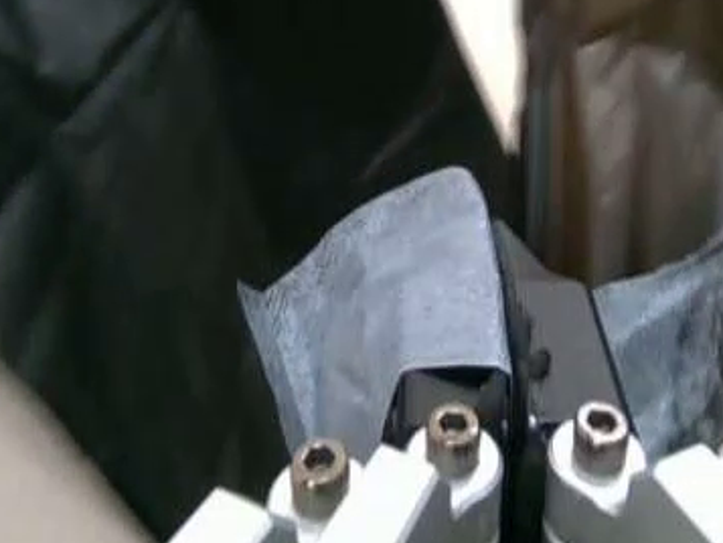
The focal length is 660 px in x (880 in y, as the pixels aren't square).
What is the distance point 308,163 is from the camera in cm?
34.6

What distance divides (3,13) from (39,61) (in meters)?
0.017

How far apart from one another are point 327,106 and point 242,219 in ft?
0.230

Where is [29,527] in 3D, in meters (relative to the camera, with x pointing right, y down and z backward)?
(-0.135, 0.079, -0.286)

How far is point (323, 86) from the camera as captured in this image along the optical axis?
0.348m

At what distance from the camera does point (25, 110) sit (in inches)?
9.74

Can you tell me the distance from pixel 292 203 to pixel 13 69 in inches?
5.20

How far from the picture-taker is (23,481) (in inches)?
11.30

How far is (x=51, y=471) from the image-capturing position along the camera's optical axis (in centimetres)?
29.5

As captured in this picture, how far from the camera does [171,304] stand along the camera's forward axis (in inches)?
10.90

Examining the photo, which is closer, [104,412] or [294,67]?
[104,412]

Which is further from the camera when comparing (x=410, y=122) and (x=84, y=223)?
(x=410, y=122)

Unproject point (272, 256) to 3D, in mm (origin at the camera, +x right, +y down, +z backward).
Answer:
(-42, -6, -332)

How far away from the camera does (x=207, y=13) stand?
1.040 ft

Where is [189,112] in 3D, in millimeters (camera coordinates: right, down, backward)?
(-74, -53, -298)

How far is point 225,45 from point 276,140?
0.134 feet

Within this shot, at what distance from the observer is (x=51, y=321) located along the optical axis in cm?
23.7

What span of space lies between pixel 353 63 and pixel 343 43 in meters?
0.010

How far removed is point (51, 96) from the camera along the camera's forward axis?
25.7 cm

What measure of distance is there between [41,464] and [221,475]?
7.7 centimetres
